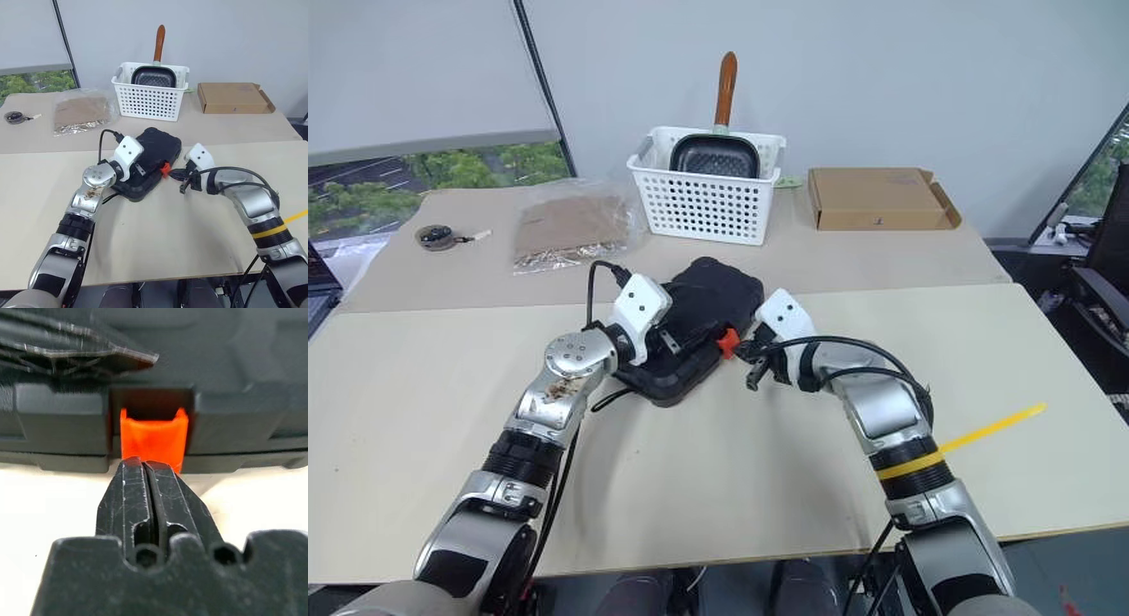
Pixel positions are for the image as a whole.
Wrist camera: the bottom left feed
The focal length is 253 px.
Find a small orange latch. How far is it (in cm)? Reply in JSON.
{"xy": [153, 439], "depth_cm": 9.7}
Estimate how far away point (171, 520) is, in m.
0.062
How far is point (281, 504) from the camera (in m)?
0.156
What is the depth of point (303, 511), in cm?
15.5
